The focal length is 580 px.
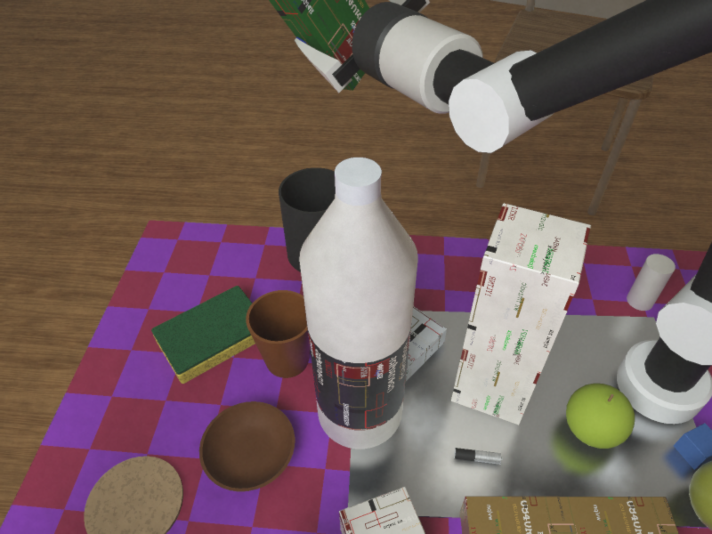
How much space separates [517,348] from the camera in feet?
1.648

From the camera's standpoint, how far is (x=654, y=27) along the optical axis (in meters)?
0.380

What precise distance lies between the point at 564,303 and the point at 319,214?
11.97 inches

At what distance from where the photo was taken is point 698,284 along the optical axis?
1.614 feet

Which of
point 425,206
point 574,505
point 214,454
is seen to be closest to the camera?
point 574,505

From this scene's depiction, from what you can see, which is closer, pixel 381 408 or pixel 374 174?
pixel 374 174

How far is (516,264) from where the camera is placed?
43.5 centimetres

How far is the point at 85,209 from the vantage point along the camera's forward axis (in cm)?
195.9

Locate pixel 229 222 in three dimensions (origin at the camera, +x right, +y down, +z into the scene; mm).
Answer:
(-420, -149, 1911)

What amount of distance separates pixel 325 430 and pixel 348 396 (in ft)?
0.329

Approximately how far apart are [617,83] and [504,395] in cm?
29.8

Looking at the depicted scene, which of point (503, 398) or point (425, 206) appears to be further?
point (425, 206)

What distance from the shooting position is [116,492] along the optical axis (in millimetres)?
543

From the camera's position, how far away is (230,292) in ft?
2.230

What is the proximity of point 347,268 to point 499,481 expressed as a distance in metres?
0.293

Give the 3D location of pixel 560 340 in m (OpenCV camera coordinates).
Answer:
(0.233, 0.084, 0.656)

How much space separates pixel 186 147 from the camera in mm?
2191
